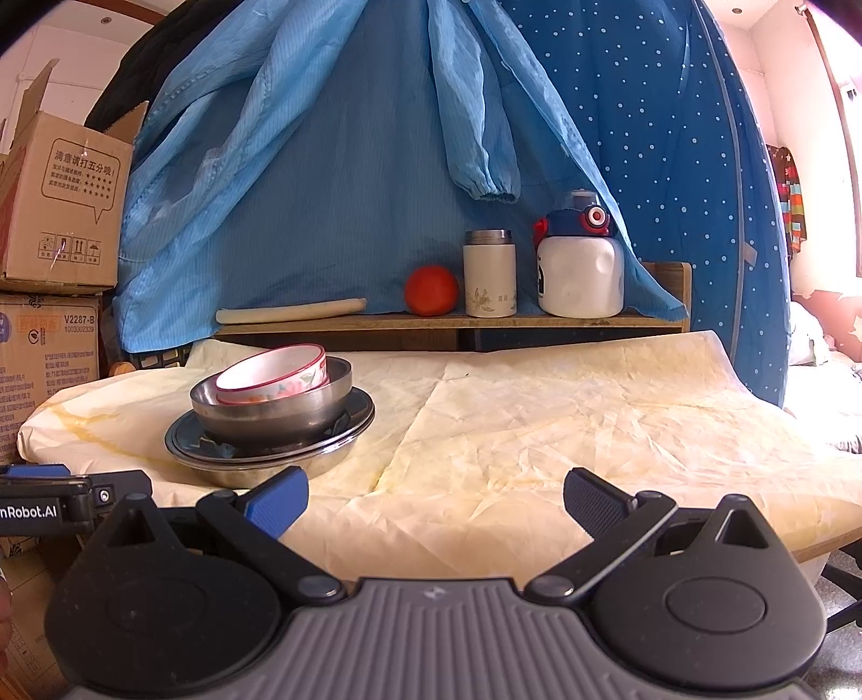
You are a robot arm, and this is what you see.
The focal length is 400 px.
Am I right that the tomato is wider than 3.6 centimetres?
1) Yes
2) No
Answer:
1)
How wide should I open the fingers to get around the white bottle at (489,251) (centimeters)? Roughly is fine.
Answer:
6 centimetres
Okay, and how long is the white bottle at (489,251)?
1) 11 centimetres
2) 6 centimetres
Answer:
1)
